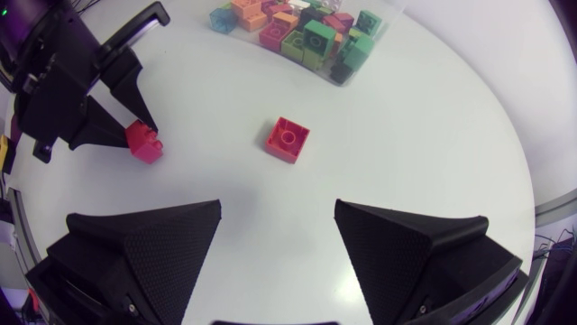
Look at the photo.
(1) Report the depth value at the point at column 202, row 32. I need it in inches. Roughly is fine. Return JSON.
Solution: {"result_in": 10}
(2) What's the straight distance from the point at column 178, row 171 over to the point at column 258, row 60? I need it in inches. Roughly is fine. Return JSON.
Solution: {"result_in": 7}
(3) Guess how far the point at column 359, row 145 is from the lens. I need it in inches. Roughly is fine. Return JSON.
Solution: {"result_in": 8}
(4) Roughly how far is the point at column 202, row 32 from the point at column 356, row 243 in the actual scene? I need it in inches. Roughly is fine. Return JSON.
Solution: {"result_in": 13}
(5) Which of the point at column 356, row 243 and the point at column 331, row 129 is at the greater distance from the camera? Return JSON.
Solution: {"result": "point at column 331, row 129"}
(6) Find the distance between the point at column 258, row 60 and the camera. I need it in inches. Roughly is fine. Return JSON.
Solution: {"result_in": 10}
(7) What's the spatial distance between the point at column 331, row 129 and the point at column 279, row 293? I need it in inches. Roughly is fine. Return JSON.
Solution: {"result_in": 7}
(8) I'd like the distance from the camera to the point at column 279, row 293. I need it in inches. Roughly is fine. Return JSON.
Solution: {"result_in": 6}
